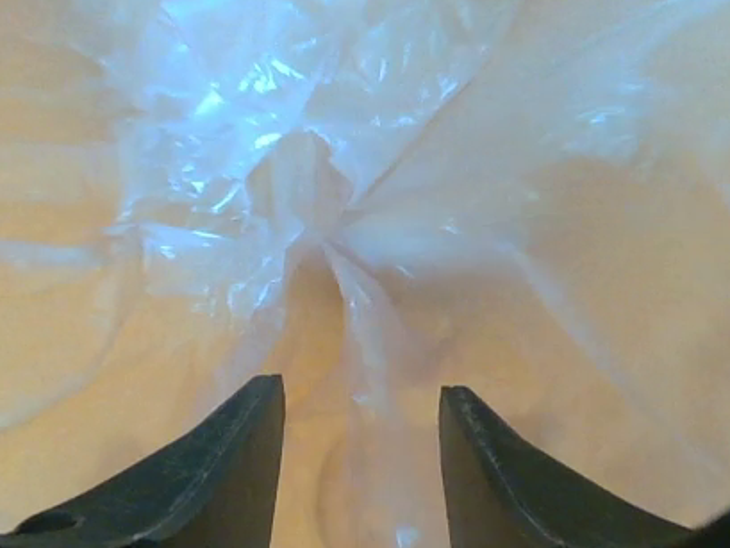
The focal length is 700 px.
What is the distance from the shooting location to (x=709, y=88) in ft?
0.63

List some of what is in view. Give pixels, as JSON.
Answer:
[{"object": "bag", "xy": [265, 152]}]

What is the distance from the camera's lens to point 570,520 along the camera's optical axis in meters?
0.07

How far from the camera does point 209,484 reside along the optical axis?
0.289ft

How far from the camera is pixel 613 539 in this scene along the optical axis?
2.67 inches

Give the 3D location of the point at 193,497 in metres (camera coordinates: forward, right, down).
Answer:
(0.084, -0.021, 0.027)

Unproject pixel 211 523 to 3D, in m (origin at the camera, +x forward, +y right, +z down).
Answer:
(0.082, -0.018, 0.030)

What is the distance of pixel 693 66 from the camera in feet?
0.62

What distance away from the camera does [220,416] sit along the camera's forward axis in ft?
0.39

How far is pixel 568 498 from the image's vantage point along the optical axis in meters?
0.08

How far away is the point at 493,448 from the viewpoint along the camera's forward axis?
0.10m
